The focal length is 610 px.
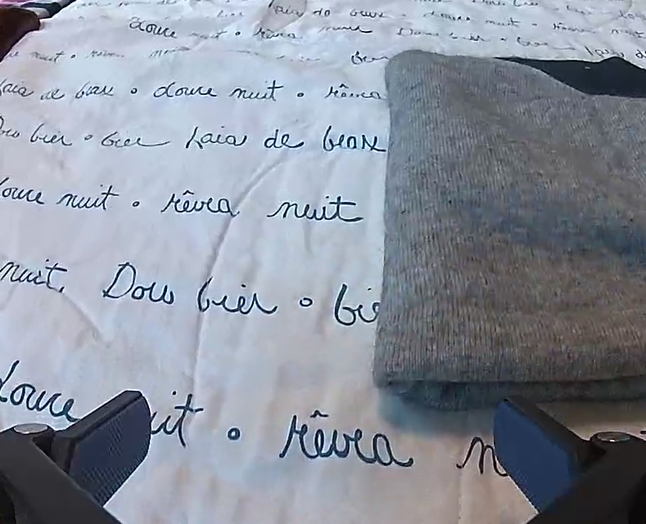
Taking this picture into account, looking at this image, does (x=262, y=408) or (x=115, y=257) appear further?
(x=115, y=257)

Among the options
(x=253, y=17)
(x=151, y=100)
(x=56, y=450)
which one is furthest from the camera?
(x=253, y=17)

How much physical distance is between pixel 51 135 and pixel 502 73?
297 mm

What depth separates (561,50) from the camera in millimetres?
470

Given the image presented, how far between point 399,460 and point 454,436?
2.1cm

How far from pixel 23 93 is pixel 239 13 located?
0.774 ft

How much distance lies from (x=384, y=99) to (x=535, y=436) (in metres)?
0.314

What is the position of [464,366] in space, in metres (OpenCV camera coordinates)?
(0.045, 0.033, 0.189)

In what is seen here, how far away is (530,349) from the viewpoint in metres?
0.188

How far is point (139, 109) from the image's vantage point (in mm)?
408

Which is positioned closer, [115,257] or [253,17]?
[115,257]

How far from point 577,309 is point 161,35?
17.86 inches

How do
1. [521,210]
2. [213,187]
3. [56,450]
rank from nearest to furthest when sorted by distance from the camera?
[56,450]
[521,210]
[213,187]

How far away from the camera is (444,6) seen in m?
0.574

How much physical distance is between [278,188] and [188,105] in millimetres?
126

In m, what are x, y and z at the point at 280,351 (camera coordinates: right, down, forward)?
(-0.016, 0.034, 0.231)

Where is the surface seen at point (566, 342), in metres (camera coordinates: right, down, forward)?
(0.081, 0.027, 0.190)

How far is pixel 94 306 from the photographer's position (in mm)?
253

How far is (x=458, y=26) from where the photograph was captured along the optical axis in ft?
1.695

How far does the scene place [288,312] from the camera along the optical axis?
247 millimetres

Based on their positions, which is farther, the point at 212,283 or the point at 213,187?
the point at 213,187

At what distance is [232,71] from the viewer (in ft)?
1.420

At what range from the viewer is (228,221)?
0.299m
